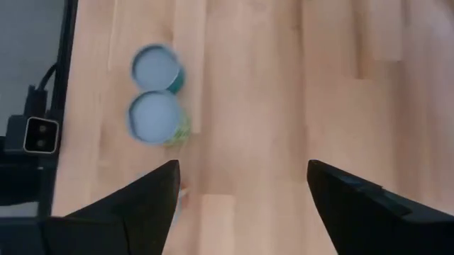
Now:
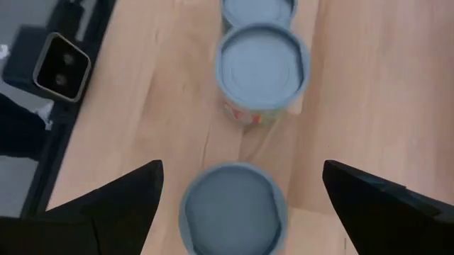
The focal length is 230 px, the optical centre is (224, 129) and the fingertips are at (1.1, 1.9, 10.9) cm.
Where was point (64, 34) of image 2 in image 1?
[36, 115]
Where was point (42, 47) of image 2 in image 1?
[25, 127]
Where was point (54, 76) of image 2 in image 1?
[36, 142]
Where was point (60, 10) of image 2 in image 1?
[30, 98]
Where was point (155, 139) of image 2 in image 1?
[111, 166]
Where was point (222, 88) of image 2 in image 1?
[135, 138]
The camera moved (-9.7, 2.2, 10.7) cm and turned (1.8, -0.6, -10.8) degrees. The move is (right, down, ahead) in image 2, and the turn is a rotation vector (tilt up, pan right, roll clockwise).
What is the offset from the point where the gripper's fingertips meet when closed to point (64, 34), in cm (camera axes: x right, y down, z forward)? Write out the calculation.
Same point in image 1: (36, 115)
Lens distortion: small
Without the rotation = (36, 115) rotated by (-1.8, 0.6, 10.8) degrees = (46, 88)
Shift in y = 88 − 34 = 54 px
Pixels from centre = 88 − 129 = -41 px
Depth = (focal length × move down − pixels from centre × move ahead) / shift = (230 × 2.2 − (-41) × 10.7) / 54 = (506 − (-438.7)) / 54 = 944.7 / 54 = 17.5 cm
Right of the camera ≈ -12.4 cm
Down from the camera ≈ -7.4 cm
From the fingertips = (right, down, depth) − fingertips = (-12.4, -7.4, 17.5) − (1.1, 1.9, 10.9) = (-13.5, -9.3, 6.6) cm
Would the fingertips close on that exact spot? no
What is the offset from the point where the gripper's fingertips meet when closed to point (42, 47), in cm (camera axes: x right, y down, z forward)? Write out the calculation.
Same point in image 1: (25, 127)
Lens distortion: small
Without the rotation = (25, 127) rotated by (-1.8, 0.6, 10.8) degrees = (33, 98)
Shift in y = 98 − 47 = 51 px
Pixels from centre = 98 − 129 = -31 px
Depth = (focal length × move down − pixels from centre × move ahead) / shift = (230 × 2.2 − (-31) × 10.7) / 51 = (506 − (-331.7)) / 51 = 837.7 / 51 = 16.4 cm
Right of the camera ≈ -13.2 cm
Down from the camera ≈ -6.0 cm
From the fingertips = (right, down, depth) − fingertips = (-13.2, -6.0, 16.4) − (1.1, 1.9, 10.9) = (-14.3, -7.9, 5.5) cm
Would the fingertips close on that exact spot? no
